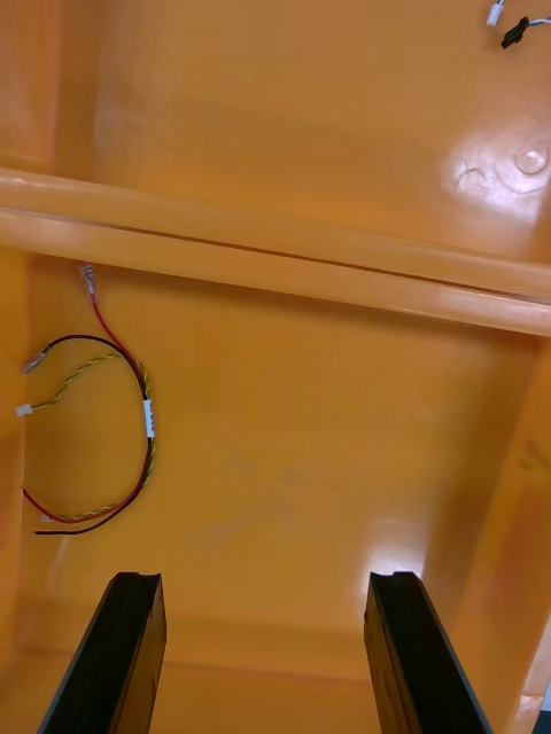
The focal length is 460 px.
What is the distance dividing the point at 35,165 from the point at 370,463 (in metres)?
0.251

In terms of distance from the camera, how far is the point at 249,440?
0.280 m

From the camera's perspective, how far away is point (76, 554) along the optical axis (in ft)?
0.960

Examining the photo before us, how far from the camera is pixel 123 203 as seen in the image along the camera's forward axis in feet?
0.605

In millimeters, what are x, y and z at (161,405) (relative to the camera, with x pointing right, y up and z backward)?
(-62, -23, -271)

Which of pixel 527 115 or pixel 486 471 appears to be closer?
pixel 527 115

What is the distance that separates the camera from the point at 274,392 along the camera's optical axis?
0.273 metres

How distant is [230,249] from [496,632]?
282mm

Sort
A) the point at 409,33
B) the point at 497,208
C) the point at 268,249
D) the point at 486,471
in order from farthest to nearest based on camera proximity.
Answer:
the point at 486,471
the point at 497,208
the point at 409,33
the point at 268,249

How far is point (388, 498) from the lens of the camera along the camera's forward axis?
29.5 cm

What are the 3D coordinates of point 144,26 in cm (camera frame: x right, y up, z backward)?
(-6.1, 17.0, -22.4)

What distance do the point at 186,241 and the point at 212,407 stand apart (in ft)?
0.375

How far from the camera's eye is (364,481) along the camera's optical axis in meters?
0.291

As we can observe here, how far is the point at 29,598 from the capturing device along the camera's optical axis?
0.980 feet

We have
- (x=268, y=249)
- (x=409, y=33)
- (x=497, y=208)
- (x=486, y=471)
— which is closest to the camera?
(x=268, y=249)

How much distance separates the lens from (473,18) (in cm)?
22.9

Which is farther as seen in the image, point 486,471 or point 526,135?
point 486,471

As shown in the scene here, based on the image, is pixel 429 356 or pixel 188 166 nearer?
pixel 188 166

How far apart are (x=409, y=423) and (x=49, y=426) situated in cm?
22.0

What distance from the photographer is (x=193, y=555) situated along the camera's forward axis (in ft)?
0.974

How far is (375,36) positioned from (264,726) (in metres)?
0.408

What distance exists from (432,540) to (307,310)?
0.179 metres

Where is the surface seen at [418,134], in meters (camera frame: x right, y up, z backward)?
(0.082, 0.125, -0.242)
